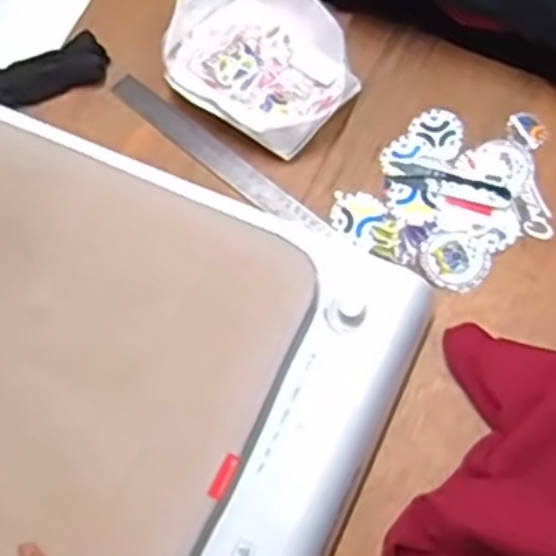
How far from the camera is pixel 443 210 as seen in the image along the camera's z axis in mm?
821

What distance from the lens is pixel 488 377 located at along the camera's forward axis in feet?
2.44

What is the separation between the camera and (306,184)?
846 mm

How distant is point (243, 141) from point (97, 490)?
349 millimetres

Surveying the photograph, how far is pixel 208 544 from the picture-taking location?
0.68 m

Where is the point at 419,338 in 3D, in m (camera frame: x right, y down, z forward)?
(0.123, 0.053, 0.743)

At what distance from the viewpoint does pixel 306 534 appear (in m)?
0.70

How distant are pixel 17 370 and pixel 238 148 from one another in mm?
295

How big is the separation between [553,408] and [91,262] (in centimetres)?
40.1

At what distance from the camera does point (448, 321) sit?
2.601ft

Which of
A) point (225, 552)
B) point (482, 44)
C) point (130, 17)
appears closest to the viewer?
point (225, 552)

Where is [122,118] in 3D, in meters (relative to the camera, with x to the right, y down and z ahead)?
(-0.156, -0.162, 0.896)

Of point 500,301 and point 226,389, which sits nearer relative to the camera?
point 226,389

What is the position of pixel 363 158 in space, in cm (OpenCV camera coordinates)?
(8.5, -12.0, 85.7)

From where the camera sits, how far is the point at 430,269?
0.80 meters

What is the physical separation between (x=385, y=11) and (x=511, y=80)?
14.6 centimetres

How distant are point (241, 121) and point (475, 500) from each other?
41.1 cm

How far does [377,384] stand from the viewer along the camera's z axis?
72.1cm

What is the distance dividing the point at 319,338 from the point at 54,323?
0.694 feet

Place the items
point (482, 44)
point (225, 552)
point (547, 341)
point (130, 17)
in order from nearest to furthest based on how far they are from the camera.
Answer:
point (225, 552), point (547, 341), point (482, 44), point (130, 17)

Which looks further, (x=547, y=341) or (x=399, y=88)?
(x=399, y=88)

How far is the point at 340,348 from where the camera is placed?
719 mm
